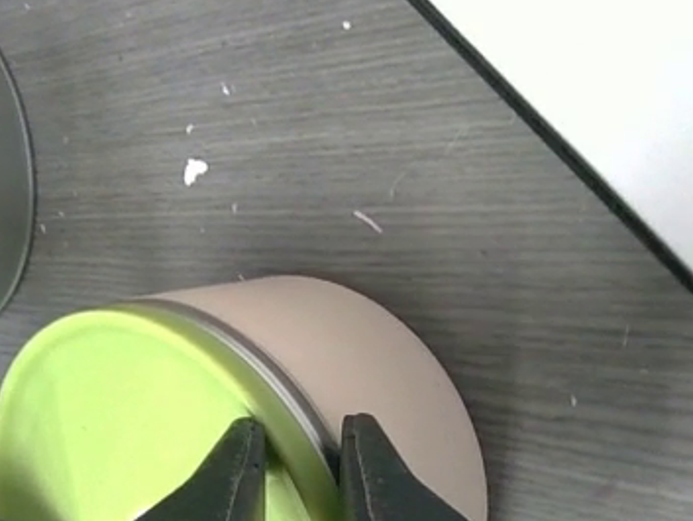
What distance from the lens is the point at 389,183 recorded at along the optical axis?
0.671 feet

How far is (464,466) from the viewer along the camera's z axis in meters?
0.18

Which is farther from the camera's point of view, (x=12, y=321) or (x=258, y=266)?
(x=12, y=321)

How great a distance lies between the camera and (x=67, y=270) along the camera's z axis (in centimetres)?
28.3

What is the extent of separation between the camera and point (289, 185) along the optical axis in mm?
223

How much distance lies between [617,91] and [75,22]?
0.614ft

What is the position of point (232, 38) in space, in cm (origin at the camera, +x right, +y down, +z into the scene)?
(-3.3, -6.3, 22.8)

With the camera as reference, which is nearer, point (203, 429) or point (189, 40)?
point (203, 429)

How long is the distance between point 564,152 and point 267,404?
7.8cm

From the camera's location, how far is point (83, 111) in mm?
267

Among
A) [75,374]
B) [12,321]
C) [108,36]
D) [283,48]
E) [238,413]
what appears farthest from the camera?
[12,321]

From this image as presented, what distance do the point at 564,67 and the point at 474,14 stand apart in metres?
0.02

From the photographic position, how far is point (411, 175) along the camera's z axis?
0.659ft

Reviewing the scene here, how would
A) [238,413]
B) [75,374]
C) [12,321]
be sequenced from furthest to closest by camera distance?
[12,321]
[75,374]
[238,413]

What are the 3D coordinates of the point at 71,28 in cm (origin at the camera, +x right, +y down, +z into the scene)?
(-9.4, -7.8, 26.6)

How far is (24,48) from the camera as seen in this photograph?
0.28 metres

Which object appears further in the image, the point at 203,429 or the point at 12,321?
the point at 12,321

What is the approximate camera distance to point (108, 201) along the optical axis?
26.6 cm

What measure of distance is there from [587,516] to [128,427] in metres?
0.11

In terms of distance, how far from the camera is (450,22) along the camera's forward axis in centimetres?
17.3

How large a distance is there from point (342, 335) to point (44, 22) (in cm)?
17.5

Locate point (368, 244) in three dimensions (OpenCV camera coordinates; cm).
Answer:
(0.6, -0.4, 21.0)
